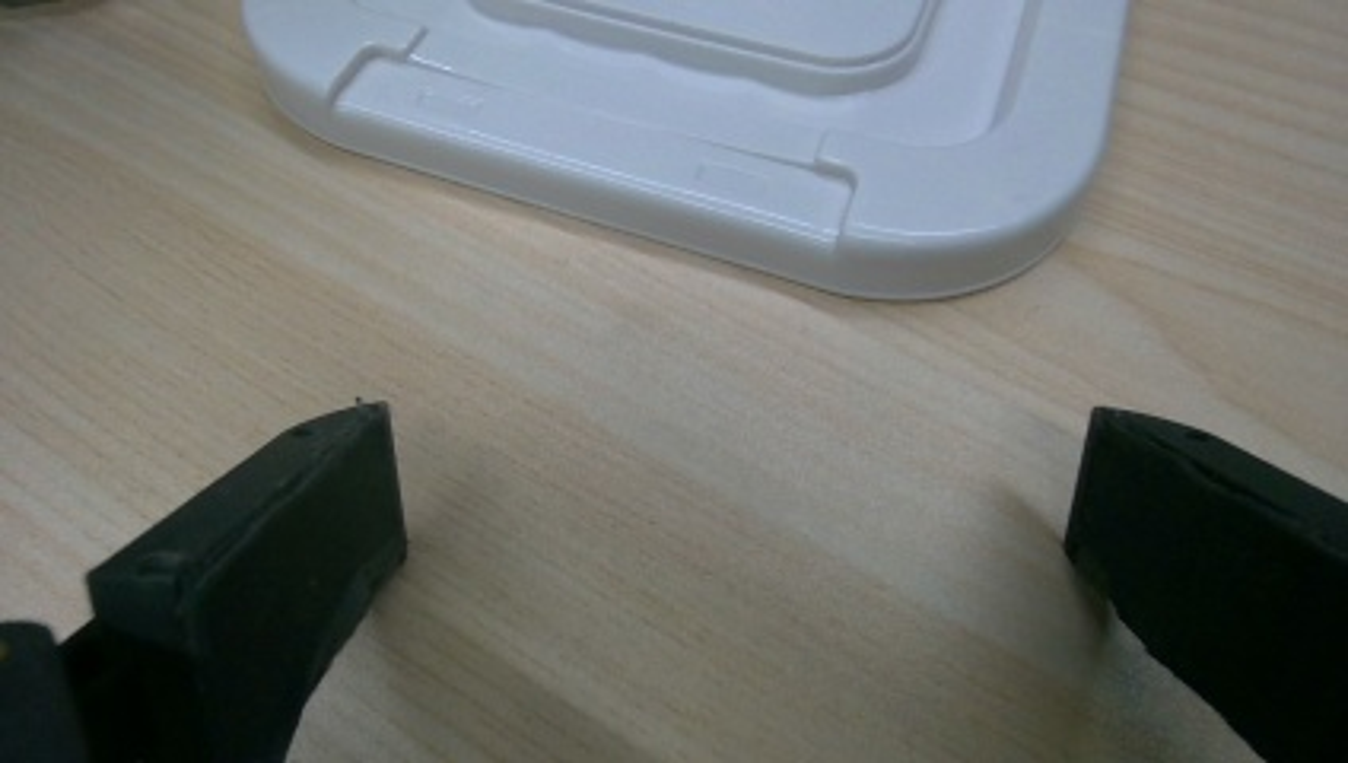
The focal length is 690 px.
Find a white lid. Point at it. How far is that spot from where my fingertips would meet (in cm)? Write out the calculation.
Where the fingertips would meet: pixel (727, 421), depth ≈ 11.2 cm
White lid: pixel (888, 205), depth ≈ 10.9 cm
Ahead = object depth - fingertip depth = 10.9 - 11.2 = -0.3 cm
Right of the fingertips ≈ 2.5 cm
Down from the fingertips ≈ -3.4 cm
Straight-line distance = √(ahead² + right² + down²) = √((-0.3)² + 2.5² + (-3.4)²) = 4.2 cm
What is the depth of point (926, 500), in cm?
10.0
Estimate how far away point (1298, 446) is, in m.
0.103
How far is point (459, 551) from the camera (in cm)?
9.6
